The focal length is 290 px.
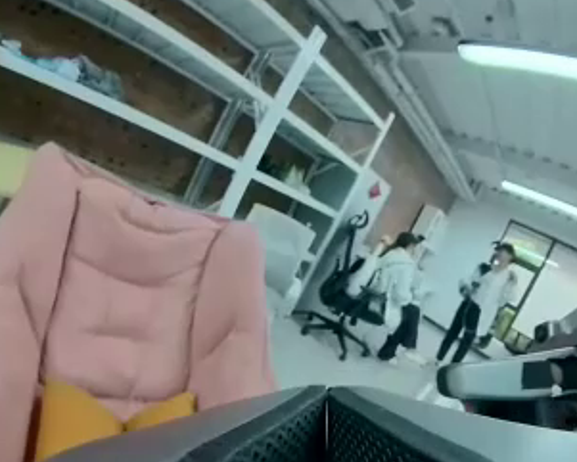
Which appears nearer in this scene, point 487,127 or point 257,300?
point 257,300

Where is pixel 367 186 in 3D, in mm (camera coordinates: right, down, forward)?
(696, -400, 2507)

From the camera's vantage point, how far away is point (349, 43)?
240.6cm

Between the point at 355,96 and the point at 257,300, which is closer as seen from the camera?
the point at 257,300

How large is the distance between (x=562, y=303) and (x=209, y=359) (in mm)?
5703

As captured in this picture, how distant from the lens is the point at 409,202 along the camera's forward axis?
4213 mm

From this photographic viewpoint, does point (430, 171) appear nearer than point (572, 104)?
No

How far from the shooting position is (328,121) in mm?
2708

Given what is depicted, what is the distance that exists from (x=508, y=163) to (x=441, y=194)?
1.74 meters

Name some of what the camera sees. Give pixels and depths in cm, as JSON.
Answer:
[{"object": "cushion", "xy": [96, 416], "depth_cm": 40.9}]

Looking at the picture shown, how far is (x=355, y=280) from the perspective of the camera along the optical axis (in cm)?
227.9

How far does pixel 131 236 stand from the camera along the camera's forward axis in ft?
2.20

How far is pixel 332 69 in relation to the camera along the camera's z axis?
1.79 m

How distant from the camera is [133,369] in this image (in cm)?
61.5

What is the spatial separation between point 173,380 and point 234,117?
6.293 feet

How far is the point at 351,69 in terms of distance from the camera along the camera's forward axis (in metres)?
2.65

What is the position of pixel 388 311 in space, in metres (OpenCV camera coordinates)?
(0.812, 0.662, 2.224)

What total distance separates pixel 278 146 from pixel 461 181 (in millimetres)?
3375
